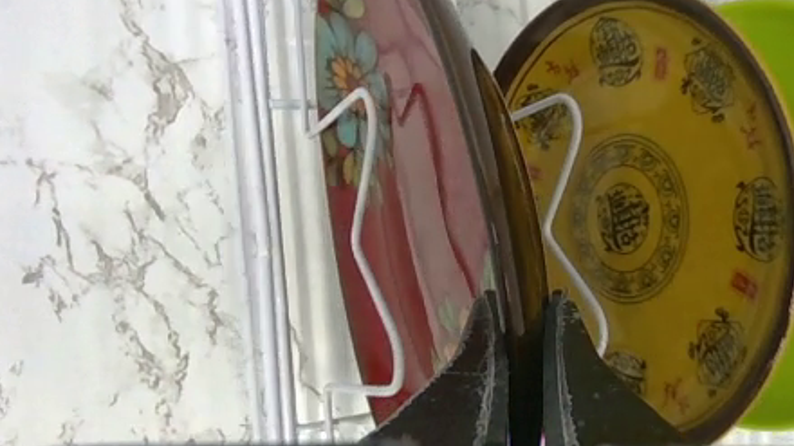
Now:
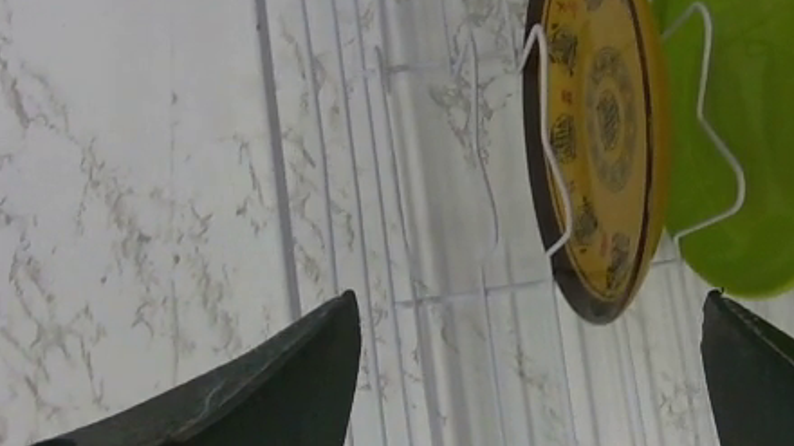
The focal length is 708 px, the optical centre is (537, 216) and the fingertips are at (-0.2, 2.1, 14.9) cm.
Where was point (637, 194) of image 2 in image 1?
[689, 319]
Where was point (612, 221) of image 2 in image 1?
[607, 334]
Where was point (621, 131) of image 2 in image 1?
[649, 237]
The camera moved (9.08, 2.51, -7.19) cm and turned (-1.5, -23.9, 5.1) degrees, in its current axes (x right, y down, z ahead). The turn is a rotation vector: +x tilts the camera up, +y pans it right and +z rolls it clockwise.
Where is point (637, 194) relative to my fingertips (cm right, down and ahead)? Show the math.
Same point in image 1: (689, 319)
Lens distortion: small
With the camera's turn undone = (689, 319) rotated by (1.5, 23.9, -5.1) degrees = (1061, 288)
Shift in x = 1061 - 637 = 424 px
Pixels from centre = 1061 - 537 = 524 px
Depth = (focal length · move right - pixels from centre · move ahead) / shift = (708 · 9.08 - 524 · (-7.19)) / 424 = (6428.64 - (-3767.56)) / 424 = 10196.2 / 424 = 24.0 cm
Right of the camera = (x - centre x) · depth / focal length = (637 - 537) · 24.0 / 708 = 3.4 cm
Down from the camera = (y - centre y) · depth / focal length = (194 - 216) · 24.0 / 708 = -0.7 cm
From the fingertips = (right, down, depth) - fingertips = (3.4, -0.7, 24.0) - (-0.2, 2.1, 14.9) = (3.6, -2.8, 9.1) cm
Between the fingers? no
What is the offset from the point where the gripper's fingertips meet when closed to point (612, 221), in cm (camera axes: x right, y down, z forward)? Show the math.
Same point in image 1: (607, 334)
Lens distortion: small
With the camera's turn undone = (607, 334) rotated by (1.5, 23.9, -5.1) degrees = (949, 308)
Shift in x = 949 - 612 = 337 px
Pixels from centre = 949 - 537 = 412 px
Depth = (focal length · move right - pixels from centre · move ahead) / shift = (708 · 9.08 - 412 · (-7.19)) / 337 = (6428.64 - (-2962.28)) / 337 = 9390.92 / 337 = 27.9 cm
Right of the camera = (x - centre x) · depth / focal length = (612 - 537) · 27.9 / 708 = 3.0 cm
Down from the camera = (y - centre y) · depth / focal length = (221 - 216) · 27.9 / 708 = 0.2 cm
From the fingertips = (right, down, depth) - fingertips = (3.0, 0.2, 27.9) - (-0.2, 2.1, 14.9) = (3.2, -1.9, 13.0) cm
Between the fingers? no
